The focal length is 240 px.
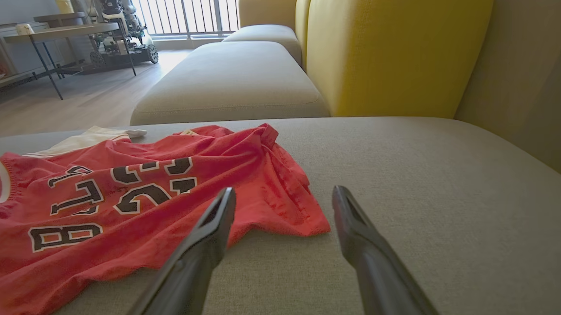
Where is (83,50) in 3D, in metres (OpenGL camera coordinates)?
(-2.023, 1.100, -2.372)

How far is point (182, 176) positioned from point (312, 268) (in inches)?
6.05

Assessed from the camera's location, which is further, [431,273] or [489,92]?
[489,92]

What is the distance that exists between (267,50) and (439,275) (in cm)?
114.5

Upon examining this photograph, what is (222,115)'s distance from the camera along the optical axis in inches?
25.56

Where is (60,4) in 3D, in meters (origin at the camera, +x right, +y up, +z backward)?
(-1.989, 1.390, -2.039)

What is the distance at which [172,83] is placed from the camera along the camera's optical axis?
732mm

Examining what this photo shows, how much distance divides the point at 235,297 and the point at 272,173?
0.11 metres

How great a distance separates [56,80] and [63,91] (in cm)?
48.2

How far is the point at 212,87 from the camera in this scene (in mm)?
687

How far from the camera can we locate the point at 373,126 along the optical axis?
0.42 metres

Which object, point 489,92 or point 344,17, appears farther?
point 344,17

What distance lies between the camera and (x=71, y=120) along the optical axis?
136.7 cm

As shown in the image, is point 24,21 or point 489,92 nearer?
point 489,92

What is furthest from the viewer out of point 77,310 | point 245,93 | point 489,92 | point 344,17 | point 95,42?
point 95,42

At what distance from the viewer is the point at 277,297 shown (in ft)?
0.60

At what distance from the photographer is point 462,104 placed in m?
0.54

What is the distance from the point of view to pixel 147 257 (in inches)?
7.43

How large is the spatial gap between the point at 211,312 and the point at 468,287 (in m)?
0.20

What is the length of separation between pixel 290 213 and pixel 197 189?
0.298ft

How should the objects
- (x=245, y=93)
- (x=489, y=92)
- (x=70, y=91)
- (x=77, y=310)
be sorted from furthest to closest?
(x=70, y=91)
(x=245, y=93)
(x=489, y=92)
(x=77, y=310)

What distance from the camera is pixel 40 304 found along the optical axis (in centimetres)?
16.2

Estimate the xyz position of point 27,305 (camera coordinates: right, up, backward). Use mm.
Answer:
(-179, -105, -159)
